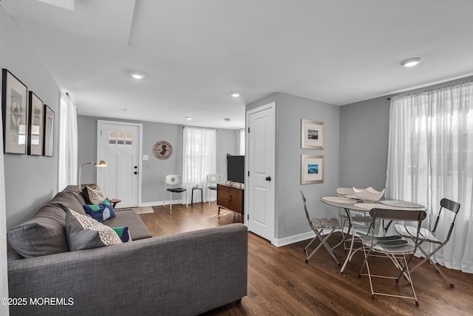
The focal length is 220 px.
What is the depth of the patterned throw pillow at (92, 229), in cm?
146.7
